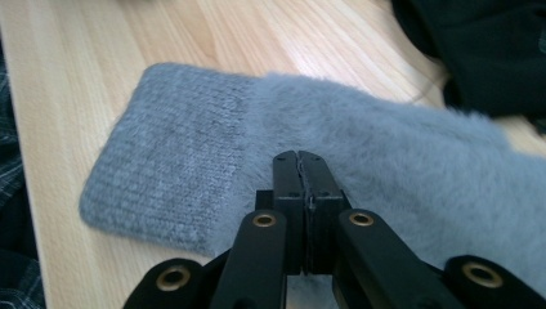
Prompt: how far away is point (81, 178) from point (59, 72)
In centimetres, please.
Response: 8.0 cm.

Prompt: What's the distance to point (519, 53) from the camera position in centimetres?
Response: 13.3 cm.

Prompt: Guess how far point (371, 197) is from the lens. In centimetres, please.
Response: 11.1 cm.

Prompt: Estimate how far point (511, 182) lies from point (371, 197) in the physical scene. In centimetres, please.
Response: 5.1 cm.

